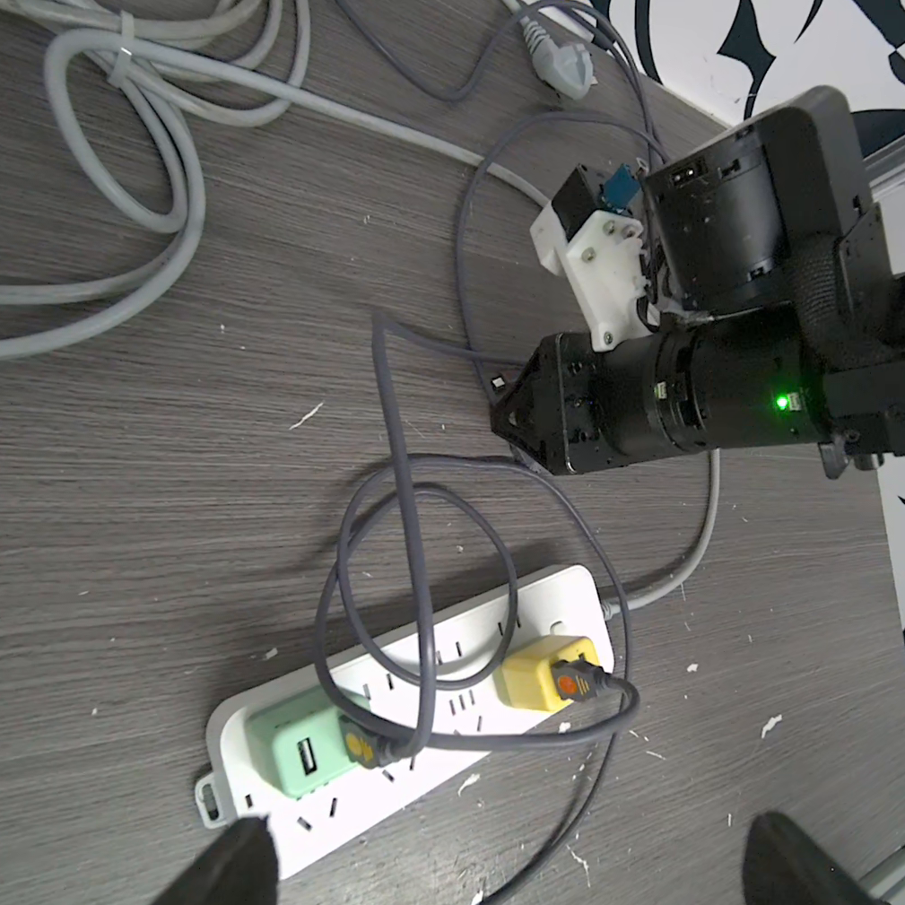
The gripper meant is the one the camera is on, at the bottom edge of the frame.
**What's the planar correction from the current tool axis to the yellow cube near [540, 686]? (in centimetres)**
2.1 to the right, 11.9 down

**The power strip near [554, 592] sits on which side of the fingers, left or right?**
right

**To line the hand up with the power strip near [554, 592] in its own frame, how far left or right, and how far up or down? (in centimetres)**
3.4 to the right, 11.6 down

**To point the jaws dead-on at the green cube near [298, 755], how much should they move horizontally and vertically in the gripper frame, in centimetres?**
7.6 to the left, 9.1 down

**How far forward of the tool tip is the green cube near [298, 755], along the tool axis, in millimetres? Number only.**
102

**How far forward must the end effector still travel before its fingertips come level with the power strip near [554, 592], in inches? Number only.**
9.6

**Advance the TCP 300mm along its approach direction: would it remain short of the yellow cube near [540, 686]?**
no

